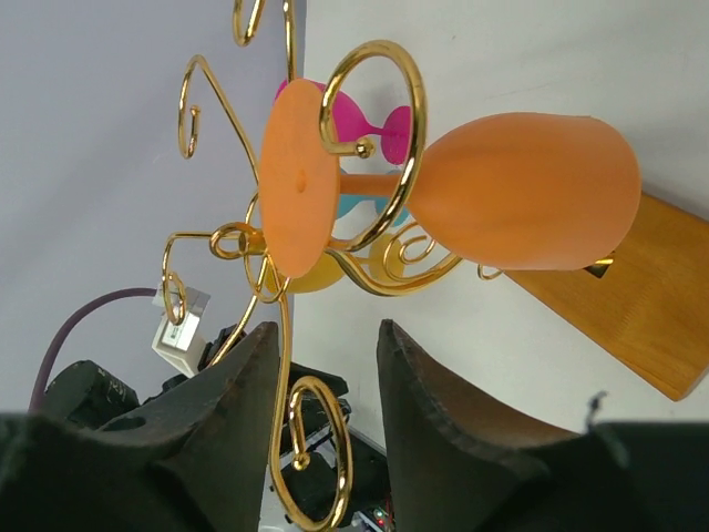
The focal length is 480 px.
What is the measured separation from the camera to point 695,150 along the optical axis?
365mm

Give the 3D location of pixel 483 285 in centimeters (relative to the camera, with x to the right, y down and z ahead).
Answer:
(13.9, 2.1, 52.4)

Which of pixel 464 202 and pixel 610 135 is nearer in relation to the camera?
pixel 464 202

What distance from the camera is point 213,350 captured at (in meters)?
0.40

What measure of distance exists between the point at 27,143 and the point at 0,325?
0.844ft

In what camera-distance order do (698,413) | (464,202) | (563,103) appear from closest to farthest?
(464,202) < (698,413) < (563,103)

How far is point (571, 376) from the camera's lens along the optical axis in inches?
17.43

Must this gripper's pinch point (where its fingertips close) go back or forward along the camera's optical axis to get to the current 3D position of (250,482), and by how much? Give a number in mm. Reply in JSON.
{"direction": "back", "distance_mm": 56}

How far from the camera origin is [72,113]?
66.8 centimetres

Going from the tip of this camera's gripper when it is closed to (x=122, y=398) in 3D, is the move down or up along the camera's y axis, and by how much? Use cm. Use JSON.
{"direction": "down", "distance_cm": 8.6}

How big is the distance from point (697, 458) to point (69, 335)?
0.80m

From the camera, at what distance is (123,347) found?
737 millimetres

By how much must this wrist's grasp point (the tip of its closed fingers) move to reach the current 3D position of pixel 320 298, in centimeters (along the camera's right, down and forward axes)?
(-4.9, 3.5, 64.7)

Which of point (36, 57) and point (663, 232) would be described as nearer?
point (663, 232)

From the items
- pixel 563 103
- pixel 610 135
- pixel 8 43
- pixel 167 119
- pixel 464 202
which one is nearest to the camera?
pixel 464 202

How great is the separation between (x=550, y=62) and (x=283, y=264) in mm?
384

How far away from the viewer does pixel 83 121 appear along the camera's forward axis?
26.67 inches

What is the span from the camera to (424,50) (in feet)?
1.95

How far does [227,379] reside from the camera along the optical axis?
0.09 m

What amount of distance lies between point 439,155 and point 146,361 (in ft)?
2.26

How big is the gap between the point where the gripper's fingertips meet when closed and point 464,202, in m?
0.10

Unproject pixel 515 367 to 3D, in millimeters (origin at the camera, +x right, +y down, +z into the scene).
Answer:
(162, 103, 490)

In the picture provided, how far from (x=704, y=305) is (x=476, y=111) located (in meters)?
0.29

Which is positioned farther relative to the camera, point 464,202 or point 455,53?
point 455,53

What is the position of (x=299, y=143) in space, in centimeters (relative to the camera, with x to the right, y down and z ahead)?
(-2.2, -4.9, 19.2)

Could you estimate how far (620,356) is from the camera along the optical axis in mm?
389

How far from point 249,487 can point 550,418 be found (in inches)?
17.10
